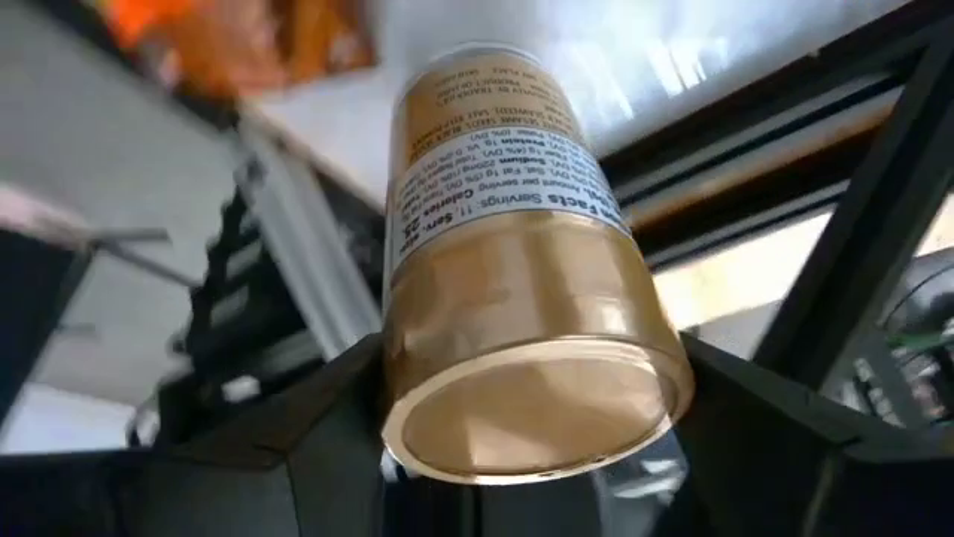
Width of the beige-lidded jar at pixel 515,284 please. Roughly is fine.
about 6cm
